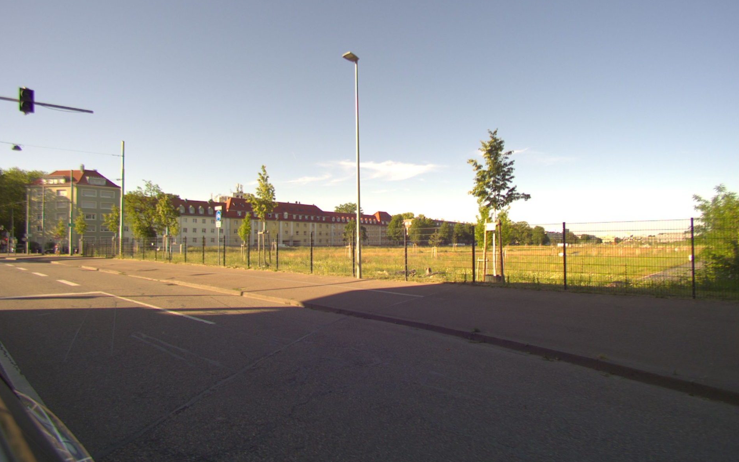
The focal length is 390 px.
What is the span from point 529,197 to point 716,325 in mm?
6181

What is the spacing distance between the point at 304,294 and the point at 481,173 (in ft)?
23.3

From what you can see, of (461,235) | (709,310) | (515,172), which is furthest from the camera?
(515,172)

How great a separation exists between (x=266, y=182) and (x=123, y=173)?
20032 mm

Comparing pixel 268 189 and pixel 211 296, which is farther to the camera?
pixel 268 189

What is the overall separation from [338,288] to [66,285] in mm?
10699

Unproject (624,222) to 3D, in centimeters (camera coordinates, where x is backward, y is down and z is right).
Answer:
(-915, -18, 590)

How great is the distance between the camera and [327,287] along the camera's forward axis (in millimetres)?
12922

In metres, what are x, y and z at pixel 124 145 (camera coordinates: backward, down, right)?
(-34.52, -7.42, -21.90)

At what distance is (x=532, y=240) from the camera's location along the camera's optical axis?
10.7 metres

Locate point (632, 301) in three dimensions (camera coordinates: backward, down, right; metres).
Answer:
(-8.74, 1.50, 5.81)

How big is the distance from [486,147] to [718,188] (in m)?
20.3

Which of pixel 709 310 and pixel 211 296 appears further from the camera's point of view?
pixel 211 296

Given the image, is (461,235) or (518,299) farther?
(461,235)

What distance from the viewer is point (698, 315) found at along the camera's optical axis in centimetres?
722

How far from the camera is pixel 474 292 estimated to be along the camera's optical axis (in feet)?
35.8

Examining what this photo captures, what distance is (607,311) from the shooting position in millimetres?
7969

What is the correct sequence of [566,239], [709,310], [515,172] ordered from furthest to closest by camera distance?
[515,172] > [566,239] > [709,310]

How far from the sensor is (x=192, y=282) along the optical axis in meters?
15.1

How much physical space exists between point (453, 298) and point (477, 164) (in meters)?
5.01

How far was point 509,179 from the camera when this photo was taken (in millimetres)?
12920

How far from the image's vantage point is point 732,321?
673 centimetres

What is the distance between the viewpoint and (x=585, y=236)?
9760 mm
